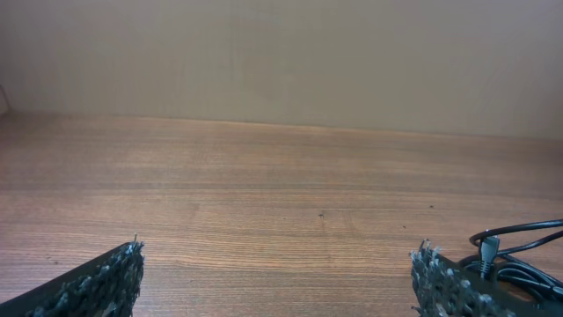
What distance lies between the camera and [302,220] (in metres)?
0.36

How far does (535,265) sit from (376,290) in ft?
0.66

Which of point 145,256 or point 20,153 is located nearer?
point 145,256

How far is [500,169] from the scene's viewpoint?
20.34 inches

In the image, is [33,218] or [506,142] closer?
[33,218]

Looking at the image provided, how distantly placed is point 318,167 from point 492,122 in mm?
455

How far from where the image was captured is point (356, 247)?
0.33 metres

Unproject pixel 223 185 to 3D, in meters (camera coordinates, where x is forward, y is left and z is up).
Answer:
(0.418, 0.085, -0.038)

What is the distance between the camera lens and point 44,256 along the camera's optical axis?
11.38 inches

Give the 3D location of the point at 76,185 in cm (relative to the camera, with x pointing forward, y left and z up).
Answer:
(39.3, 28.5, -3.6)

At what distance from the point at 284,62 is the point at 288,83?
4.1 centimetres

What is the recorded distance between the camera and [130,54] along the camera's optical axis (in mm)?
553

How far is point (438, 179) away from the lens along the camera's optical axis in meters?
0.47

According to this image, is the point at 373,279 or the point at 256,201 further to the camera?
the point at 256,201

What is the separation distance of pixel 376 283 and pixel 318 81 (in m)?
0.41

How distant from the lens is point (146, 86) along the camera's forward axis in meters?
0.59

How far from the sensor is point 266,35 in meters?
0.54
